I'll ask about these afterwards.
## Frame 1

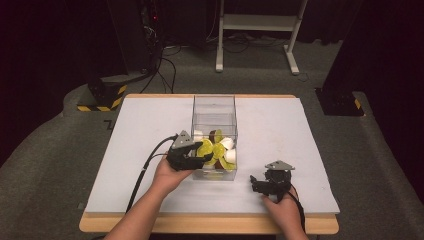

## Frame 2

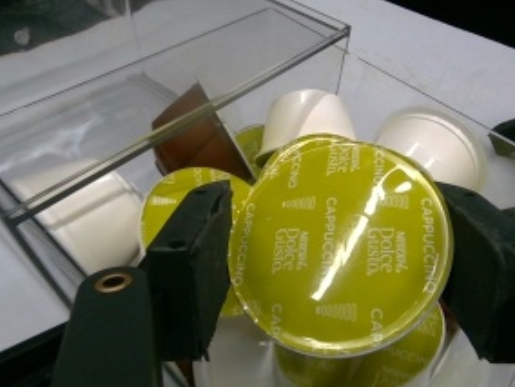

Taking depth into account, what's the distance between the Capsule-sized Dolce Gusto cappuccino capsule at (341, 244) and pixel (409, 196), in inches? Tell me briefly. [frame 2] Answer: approx 0.7 inches
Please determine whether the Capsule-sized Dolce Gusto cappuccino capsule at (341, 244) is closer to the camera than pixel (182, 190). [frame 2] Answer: Yes
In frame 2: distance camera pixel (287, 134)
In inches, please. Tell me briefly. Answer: Close to 6.9 inches.
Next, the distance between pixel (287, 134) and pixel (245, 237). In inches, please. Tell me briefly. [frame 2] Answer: 3.7 inches
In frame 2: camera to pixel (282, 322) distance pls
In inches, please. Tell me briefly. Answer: About 3.2 inches.
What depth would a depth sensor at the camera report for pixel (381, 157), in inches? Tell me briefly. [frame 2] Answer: 3.4 inches from the camera.
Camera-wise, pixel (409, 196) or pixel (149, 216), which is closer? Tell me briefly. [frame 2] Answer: Pixel (409, 196) sits closer.
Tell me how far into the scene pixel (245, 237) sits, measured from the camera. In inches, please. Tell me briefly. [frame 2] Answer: I'd estimate 3.6 inches.
